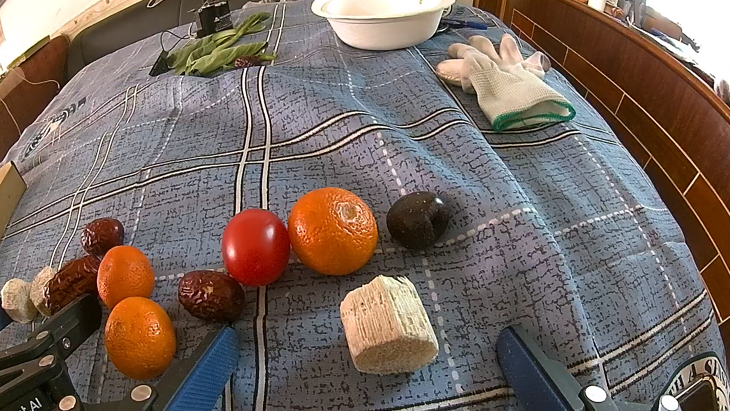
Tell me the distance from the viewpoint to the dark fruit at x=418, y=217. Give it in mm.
It's about 125 mm away.
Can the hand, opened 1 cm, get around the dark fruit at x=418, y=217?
No.
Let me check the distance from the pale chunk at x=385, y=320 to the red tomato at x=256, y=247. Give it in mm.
The distance is about 54 mm.
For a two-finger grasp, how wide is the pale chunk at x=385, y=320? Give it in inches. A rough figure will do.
Somewhere near 1 in.
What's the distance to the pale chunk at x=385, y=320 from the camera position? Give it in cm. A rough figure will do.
I'd say 9 cm.
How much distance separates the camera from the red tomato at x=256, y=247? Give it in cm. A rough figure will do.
11 cm from the camera.
